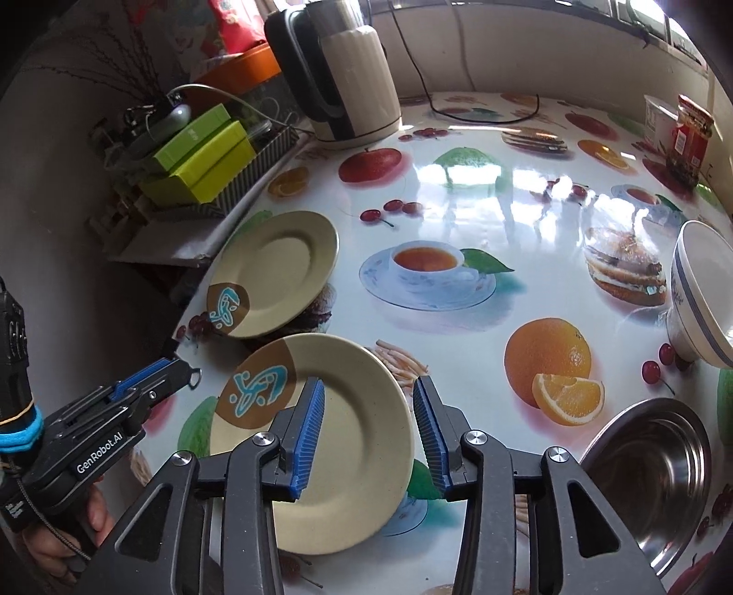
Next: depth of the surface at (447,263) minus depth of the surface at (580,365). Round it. 7 centimeters.
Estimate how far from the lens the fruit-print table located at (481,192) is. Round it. 24 centimeters.
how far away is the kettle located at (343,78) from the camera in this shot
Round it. 27 centimeters.
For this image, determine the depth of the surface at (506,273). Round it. 20 centimeters.
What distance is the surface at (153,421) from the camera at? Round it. 23 centimeters.
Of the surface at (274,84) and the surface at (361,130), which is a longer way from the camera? The surface at (274,84).
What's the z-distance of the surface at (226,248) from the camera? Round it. 33 centimeters.
